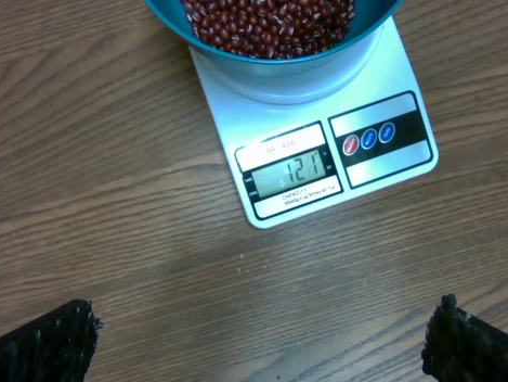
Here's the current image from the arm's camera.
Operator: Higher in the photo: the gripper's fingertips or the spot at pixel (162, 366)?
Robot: The gripper's fingertips are higher in the photo.
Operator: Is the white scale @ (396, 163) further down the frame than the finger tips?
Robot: No.
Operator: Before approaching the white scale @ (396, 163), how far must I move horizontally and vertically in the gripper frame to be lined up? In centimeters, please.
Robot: The gripper should go 9.7 cm to the right and 2.1 cm down.
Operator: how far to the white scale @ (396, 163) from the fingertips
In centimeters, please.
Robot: 20.3 cm, roughly.
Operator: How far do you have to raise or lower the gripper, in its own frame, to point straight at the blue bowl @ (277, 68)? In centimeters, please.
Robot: The up/down offset of the blue bowl @ (277, 68) from the tool axis, in the gripper's frame, is 5.0 cm up.
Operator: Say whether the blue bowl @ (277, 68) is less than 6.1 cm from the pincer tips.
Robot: No
